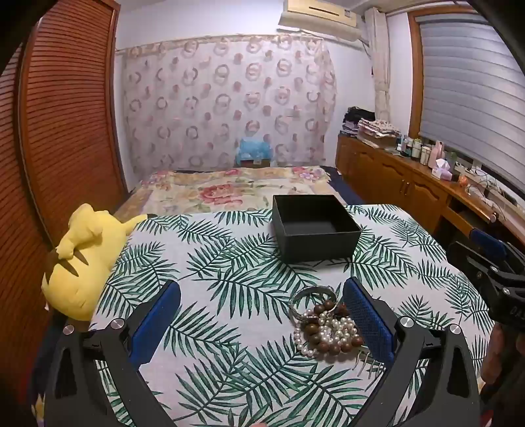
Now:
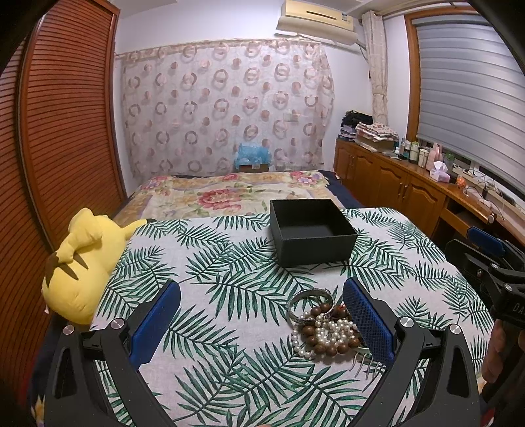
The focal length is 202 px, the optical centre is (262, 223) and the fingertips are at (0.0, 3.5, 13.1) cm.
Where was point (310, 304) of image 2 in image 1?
[313, 301]
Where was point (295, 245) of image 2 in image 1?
[298, 241]
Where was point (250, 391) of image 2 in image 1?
[252, 390]
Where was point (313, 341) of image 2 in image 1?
[316, 339]
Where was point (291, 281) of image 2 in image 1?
[294, 278]
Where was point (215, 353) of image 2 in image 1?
[216, 351]
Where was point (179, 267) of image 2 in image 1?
[180, 263]
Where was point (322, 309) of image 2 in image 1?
[325, 306]
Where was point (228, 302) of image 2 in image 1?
[230, 299]
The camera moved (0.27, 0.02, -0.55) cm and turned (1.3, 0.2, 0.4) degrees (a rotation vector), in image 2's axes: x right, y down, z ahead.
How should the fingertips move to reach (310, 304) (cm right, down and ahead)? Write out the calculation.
In image 1: (313, 301)
Lens distortion: small
With the camera's turn undone = (313, 301) rotated by (-1.3, -0.2, -0.4) degrees = (313, 306)
Shift in x = 313 - 310 = 3 px, too small to triangulate
Estimated depth ~ 26.0 cm
Right of the camera ~ 6.7 cm
Down from the camera ~ 11.2 cm
From the fingertips = (right, down, depth) - fingertips = (6.7, 11.2, 26.0) - (0.0, 3.5, 13.1) = (6.7, 7.7, 12.9) cm
Would the fingertips close on that exact spot? no
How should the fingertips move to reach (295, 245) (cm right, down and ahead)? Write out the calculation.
In image 1: (298, 241)
Lens distortion: small
With the camera's turn undone = (298, 241) rotated by (-1.3, -0.2, -0.4) degrees = (297, 245)
Shift in x = 297 - 295 = 2 px, too small to triangulate
Estimated depth ~ 29.6 cm
Right of the camera = (x - centre x) * depth / focal length = (295 - 262) * 29.6 / 202 = 4.8 cm
Down from the camera = (y - centre y) * depth / focal length = (245 - 223) * 29.6 / 202 = 3.2 cm
From the fingertips = (right, down, depth) - fingertips = (4.8, 3.2, 29.6) - (0.0, 3.5, 13.1) = (4.8, -0.3, 16.5) cm
Would the fingertips close on that exact spot? no
